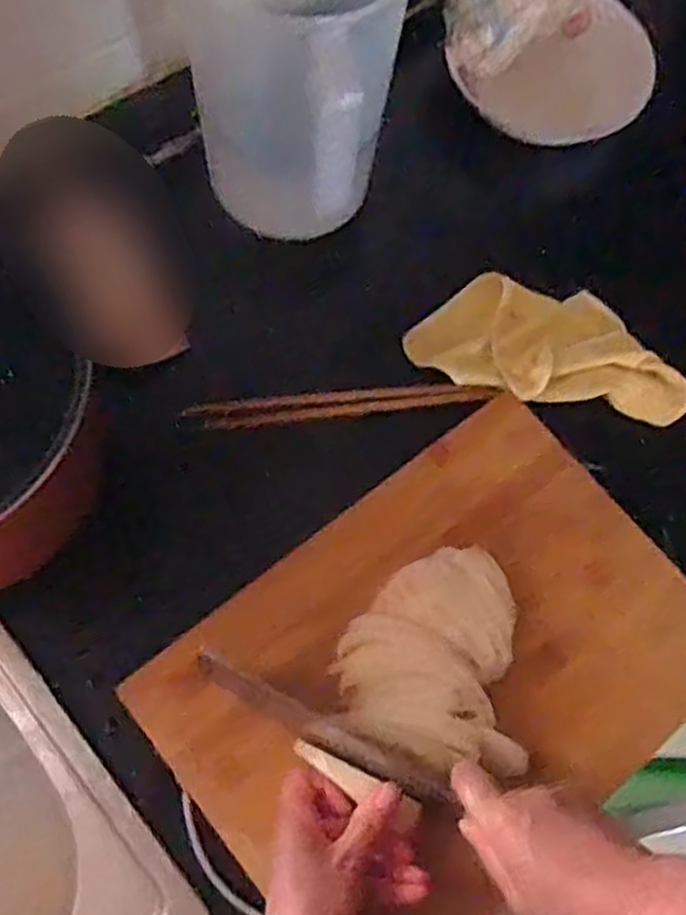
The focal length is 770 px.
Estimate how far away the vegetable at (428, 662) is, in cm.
51.0
